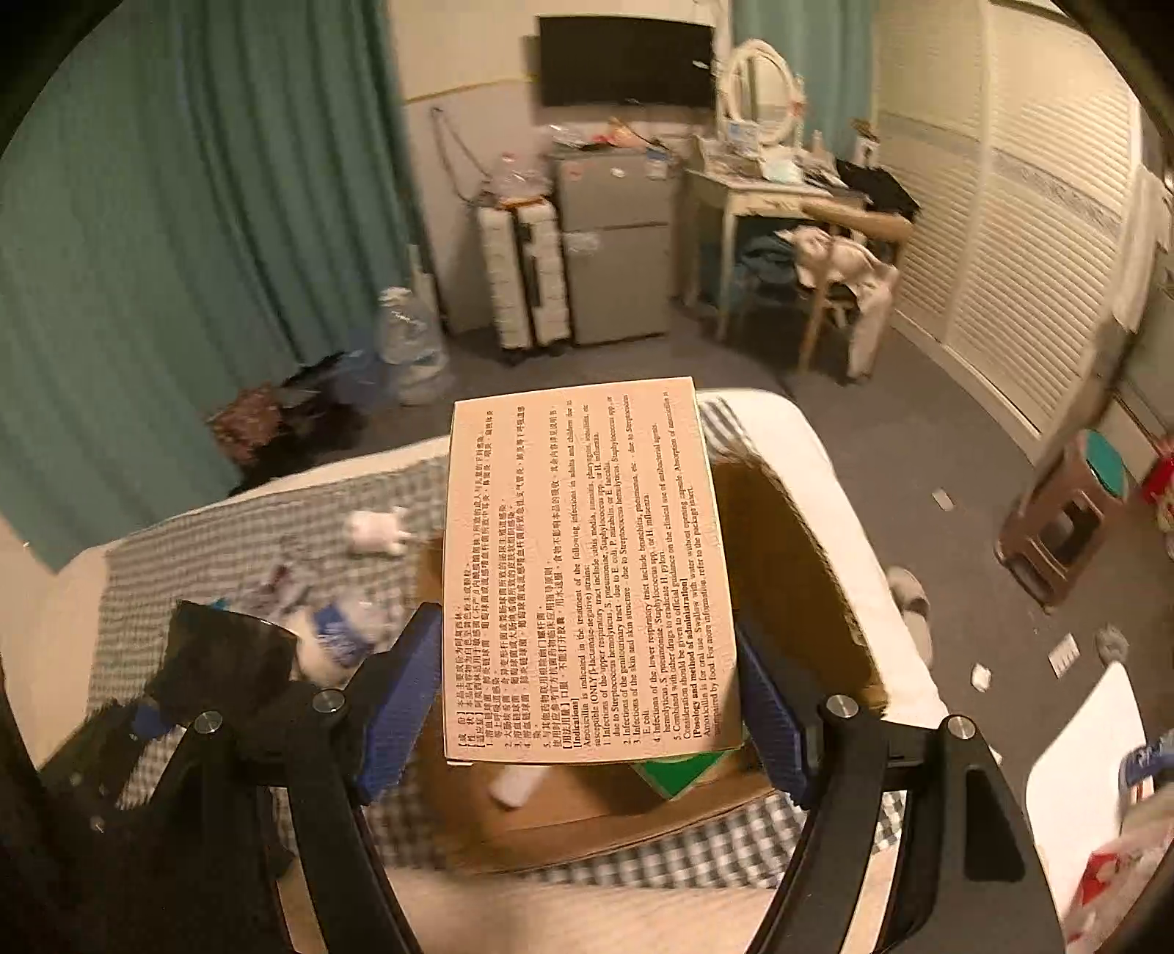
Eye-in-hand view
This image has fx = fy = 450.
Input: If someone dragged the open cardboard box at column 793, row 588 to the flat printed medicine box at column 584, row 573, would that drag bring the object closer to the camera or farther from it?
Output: closer
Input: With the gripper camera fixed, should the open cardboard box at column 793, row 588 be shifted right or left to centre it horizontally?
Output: left
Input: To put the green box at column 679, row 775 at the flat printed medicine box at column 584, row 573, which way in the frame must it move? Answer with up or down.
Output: up
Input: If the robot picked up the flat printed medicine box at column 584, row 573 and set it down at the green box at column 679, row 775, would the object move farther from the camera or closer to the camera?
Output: farther
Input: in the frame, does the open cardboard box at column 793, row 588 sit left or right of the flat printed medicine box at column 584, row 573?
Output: right
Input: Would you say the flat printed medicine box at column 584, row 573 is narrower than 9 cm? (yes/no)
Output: Yes.
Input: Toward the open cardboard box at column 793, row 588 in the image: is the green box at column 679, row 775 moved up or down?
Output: up
